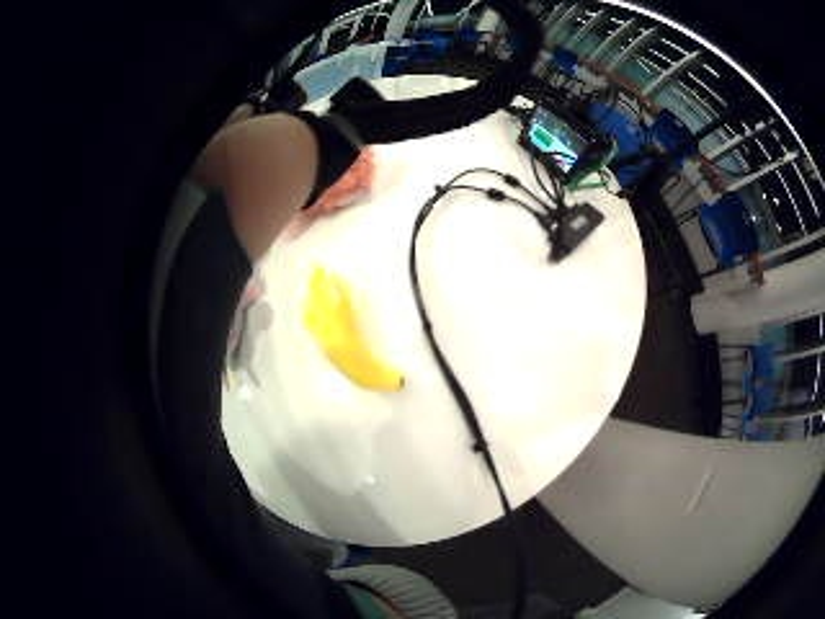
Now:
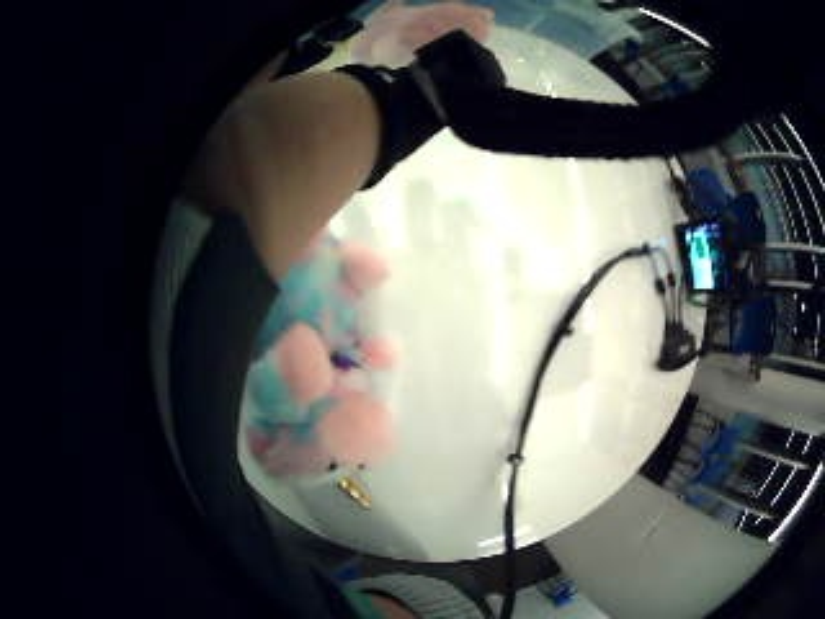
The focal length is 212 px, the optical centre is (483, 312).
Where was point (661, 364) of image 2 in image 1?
[555, 255]
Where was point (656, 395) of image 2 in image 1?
[574, 296]
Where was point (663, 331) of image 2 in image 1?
[539, 225]
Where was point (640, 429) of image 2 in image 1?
[572, 345]
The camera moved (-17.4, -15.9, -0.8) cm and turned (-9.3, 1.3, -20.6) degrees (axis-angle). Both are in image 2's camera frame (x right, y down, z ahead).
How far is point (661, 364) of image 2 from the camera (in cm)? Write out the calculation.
Match in image 1: (555, 255)
Lens distortion: too large to triangulate
Depth ≈ 25.4 cm
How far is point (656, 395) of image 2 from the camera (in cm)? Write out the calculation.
Match in image 1: (574, 296)
Lens distortion: too large to triangulate
Depth ≈ 25.5 cm
